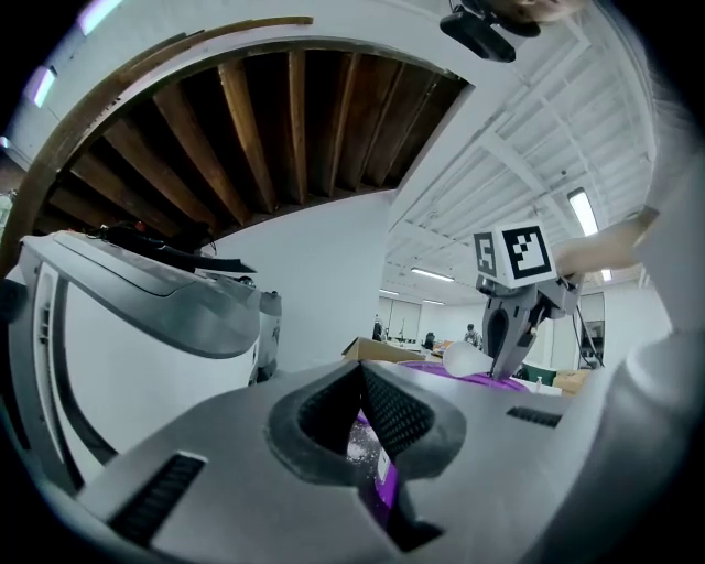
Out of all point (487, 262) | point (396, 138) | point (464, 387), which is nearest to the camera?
point (464, 387)

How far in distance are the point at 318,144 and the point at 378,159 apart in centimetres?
58.6

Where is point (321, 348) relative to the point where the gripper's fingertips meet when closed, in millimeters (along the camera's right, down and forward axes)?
(-316, 547, 1289)

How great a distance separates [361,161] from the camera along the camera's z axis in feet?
3.797

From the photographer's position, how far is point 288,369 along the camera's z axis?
50.37 inches

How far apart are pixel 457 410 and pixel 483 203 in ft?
7.977

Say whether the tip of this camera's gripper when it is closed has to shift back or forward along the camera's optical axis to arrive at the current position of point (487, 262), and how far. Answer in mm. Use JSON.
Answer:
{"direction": "forward", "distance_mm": 55}

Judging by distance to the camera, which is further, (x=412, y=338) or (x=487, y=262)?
(x=412, y=338)

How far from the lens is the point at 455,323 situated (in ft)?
15.315

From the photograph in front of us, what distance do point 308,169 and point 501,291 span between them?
143.4cm

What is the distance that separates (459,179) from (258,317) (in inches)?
82.48

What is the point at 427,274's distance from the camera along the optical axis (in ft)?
11.987

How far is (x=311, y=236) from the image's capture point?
143.6 centimetres

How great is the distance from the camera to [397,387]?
0.237 feet

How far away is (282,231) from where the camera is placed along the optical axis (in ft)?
4.454

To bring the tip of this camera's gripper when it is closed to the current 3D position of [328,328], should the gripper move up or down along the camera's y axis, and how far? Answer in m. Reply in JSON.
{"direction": "down", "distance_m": 0.372}

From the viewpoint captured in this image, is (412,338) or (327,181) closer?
(327,181)

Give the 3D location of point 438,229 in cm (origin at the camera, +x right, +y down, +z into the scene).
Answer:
(132.7, -82.5, 243.6)

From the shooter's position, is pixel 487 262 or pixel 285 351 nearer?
pixel 487 262

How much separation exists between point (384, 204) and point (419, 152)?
63.0cm

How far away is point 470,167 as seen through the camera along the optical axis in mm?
1267

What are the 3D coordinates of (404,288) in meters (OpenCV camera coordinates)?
(1.359, 0.192, 4.504)

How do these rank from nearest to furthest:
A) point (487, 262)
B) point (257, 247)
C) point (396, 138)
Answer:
point (487, 262) < point (396, 138) < point (257, 247)

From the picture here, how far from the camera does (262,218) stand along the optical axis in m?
1.294

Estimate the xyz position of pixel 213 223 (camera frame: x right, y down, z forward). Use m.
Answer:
(-1.181, -0.482, 1.086)

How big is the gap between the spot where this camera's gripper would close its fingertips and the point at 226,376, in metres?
0.255

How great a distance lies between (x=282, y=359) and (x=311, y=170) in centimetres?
158.4
